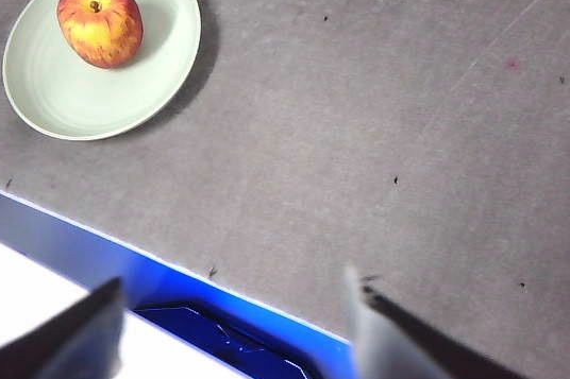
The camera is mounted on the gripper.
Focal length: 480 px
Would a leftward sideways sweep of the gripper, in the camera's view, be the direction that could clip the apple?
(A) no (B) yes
(B)

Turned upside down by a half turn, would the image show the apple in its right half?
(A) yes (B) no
(A)

